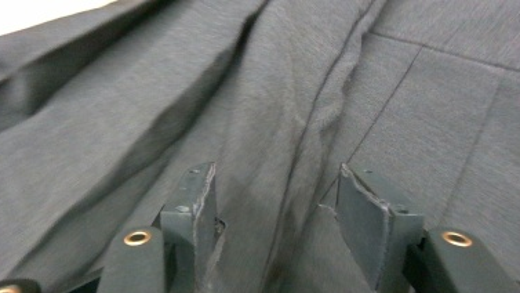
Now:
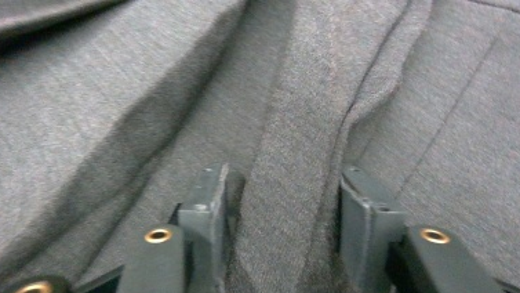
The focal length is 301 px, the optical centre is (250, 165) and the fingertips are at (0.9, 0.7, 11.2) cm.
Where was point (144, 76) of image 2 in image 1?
[167, 93]
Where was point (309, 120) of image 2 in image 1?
[276, 123]
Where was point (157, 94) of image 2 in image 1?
[176, 104]
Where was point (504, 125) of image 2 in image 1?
[415, 122]
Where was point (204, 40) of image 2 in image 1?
[208, 70]
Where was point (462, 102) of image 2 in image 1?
[387, 109]
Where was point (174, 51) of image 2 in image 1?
[187, 77]
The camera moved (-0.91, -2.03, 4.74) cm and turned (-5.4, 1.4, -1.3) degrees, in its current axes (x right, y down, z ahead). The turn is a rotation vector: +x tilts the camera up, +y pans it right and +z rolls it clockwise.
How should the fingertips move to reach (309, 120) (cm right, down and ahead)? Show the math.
In image 1: (276, 123)
Lens distortion: small
Without the rotation = (276, 123) rotated by (5.4, -1.4, 1.3) degrees = (270, 94)
Disparity in x = 270 - 309 = -39 px
Pixels from centre = 270 - 250 = 20 px
Depth = (focal length * move right - pixels from centre * move ahead) / disparity = (301 * (-0.91) - 20 * 4.74) / (-39) = (-273.91 - 94.8) / (-39) = -368.71 / (-39) = 9.5 cm
Right of the camera = (x - centre x) * depth / focal length = (309 - 250) * 9.5 / 301 = 1.9 cm
Down from the camera = (y - centre y) * depth / focal length = (120 - 165) * 9.5 / 301 = -1.4 cm
Offset = (right, down, depth) - fingertips = (1.9, -1.4, 9.5) - (0.9, 0.7, 11.2) = (1.0, -2.1, -1.7) cm
Between the fingers? no
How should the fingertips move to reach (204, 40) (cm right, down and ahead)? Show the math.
In image 1: (208, 70)
Lens distortion: small
Without the rotation = (208, 70) rotated by (5.4, -1.4, 1.3) degrees = (201, 36)
Disparity in y = 36 - 40 = -4 px, too small to triangulate
Estimated depth: about 12.2 cm
Right of the camera = (x - centre x) * depth / focal length = (204 - 250) * 12.2 / 301 = -1.9 cm
Down from the camera = (y - centre y) * depth / focal length = (40 - 165) * 12.2 / 301 = -5.1 cm
Offset = (right, down, depth) - fingertips = (-1.9, -5.1, 12.2) - (0.9, 0.7, 11.2) = (-2.8, -5.8, 1.0) cm
Between the fingers? no
